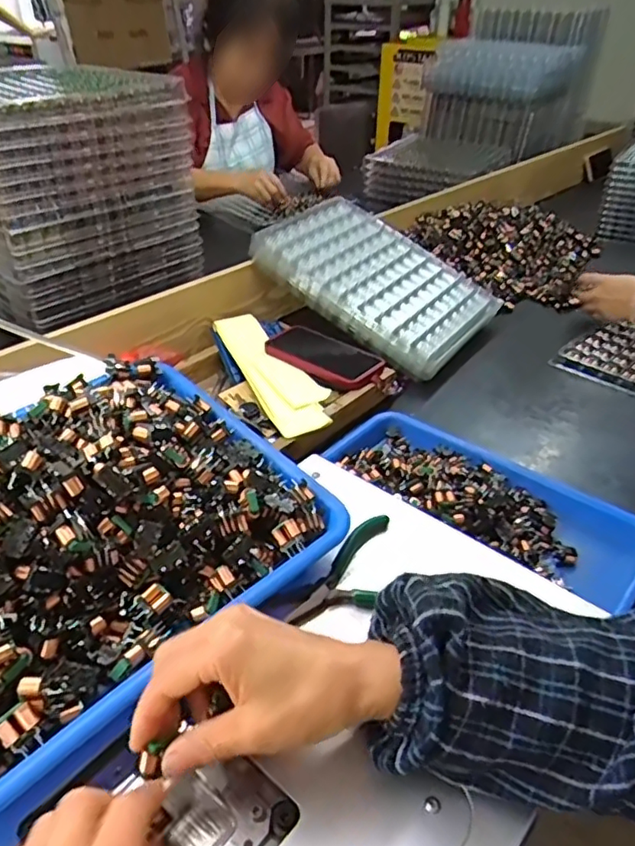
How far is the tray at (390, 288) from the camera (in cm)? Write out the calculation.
Edges: (276, 222), (461, 348)
Physical size ≈ 35.8 cm
Apparent size = √((461 − 276)² + (348 − 222)²) = 224 px
Focal length ≈ 590 px
Distance from the camera = focal length × physical size ÷ apparent size = 590 × 35.8 ÷ 224 = 94.3 cm
